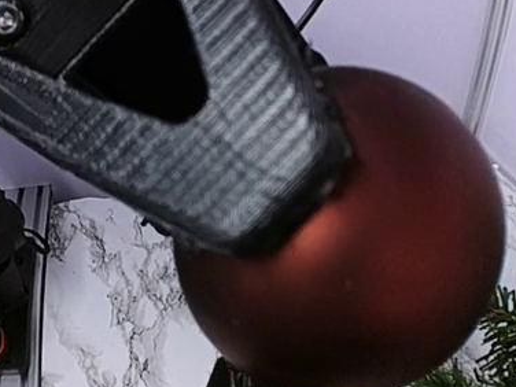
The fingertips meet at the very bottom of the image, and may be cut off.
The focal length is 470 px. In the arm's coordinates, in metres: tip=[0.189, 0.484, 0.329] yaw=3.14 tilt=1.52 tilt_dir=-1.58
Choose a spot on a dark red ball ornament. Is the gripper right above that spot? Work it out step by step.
Dark red ball ornament: at (386, 249)
Going straight down, the gripper lands at: (241, 374)
Offset right in the picture ~ 0.012 m
Offset up in the picture ~ -0.023 m (measured in the arm's xy plane; from this camera angle, the point appears above the landing spot)
Picture right, in the arm's axes = (cos(yaw), sin(yaw)) = (cos(3.14), sin(3.14)) = (-1.000, 0.002)
Picture up, in the arm's axes = (-sin(yaw), cos(yaw)) = (-0.002, -1.000)
Move = offset right * picture right + offset up * picture up = 0.012 * (-1.000, 0.002) + (-0.023) * (-0.002, -1.000) = (-0.012, 0.023) m
New position = tip + move = (0.189, 0.484) + (-0.012, 0.023) = (0.177, 0.507) m
Length of the move = sqrt((-0.012)**2 + 0.023**2) = 0.026 m
Lined up (within 0.02 m)? 0.026 >= 0.02, so no
